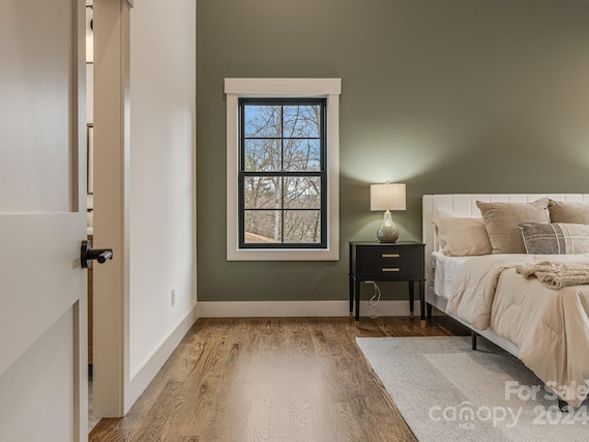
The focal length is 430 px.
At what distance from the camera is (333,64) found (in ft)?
13.4

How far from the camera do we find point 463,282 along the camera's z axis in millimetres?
3116

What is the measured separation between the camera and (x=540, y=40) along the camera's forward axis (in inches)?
166

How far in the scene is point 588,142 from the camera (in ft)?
14.0

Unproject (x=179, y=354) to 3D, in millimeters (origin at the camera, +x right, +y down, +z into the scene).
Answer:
(-800, 928, 2940)

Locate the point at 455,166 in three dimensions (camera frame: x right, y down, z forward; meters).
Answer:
(1.56, -0.53, 4.17)

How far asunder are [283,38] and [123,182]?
2.65 m

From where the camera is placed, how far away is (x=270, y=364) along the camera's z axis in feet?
9.00

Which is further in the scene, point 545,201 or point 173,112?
point 545,201

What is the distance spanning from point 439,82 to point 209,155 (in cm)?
231

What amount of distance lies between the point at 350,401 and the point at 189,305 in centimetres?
190

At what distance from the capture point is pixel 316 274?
161 inches

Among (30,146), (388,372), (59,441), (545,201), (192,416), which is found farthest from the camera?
(545,201)

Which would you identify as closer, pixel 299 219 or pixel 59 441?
pixel 59 441

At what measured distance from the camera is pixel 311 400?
2234mm

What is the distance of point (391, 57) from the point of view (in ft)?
13.5

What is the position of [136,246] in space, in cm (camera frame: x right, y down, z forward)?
(-85, 14, 225)

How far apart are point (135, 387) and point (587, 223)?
11.8 ft

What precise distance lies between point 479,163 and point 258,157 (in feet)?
7.05

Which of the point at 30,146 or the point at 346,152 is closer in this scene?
the point at 30,146

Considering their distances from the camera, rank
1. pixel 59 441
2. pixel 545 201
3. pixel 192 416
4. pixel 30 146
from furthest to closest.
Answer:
pixel 545 201 > pixel 192 416 > pixel 59 441 > pixel 30 146

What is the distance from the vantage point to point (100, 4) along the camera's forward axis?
1992mm

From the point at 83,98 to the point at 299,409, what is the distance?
5.82 feet
